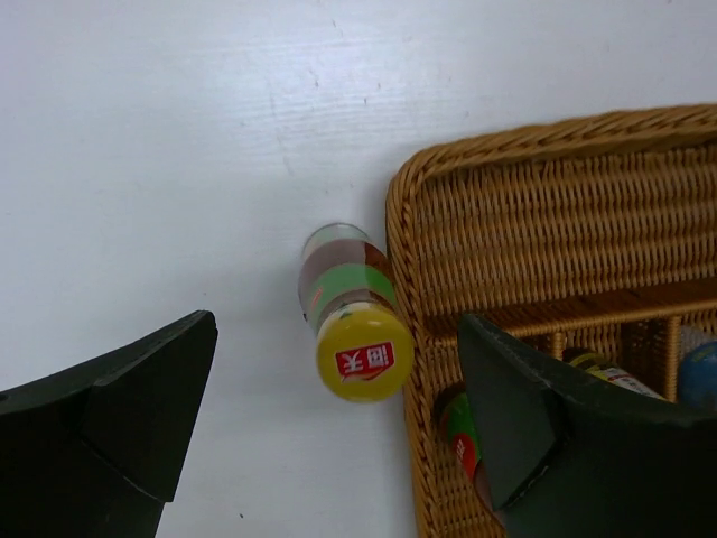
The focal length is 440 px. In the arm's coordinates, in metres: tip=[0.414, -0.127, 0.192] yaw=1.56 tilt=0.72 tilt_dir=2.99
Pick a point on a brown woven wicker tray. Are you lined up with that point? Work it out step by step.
Brown woven wicker tray: pixel (568, 230)
Spot straight below the gripper: (334, 322)
Offset right in the image: about 0.191 m
Offset up in the image: about 0.016 m
Image right, in the arm's axes = (cos(yaw), sin(yaw)) = (cos(1.56), sin(1.56)) = (0.011, 1.000)
Image up, in the arm's axes = (-sin(yaw), cos(yaw)) = (-1.000, 0.011)
Move = offset right * image right + offset up * image up = 0.191 * (0.011, 1.000) + 0.016 * (-1.000, 0.011) = (-0.014, 0.191) m
Goal = tip + move = (0.414, -0.127) + (-0.014, 0.191) = (0.400, 0.064) m
Length of the move = sqrt((-0.014)^2 + 0.191^2) = 0.192 m
Lined up (within 0.02 m)? 0.192 >= 0.02, so no
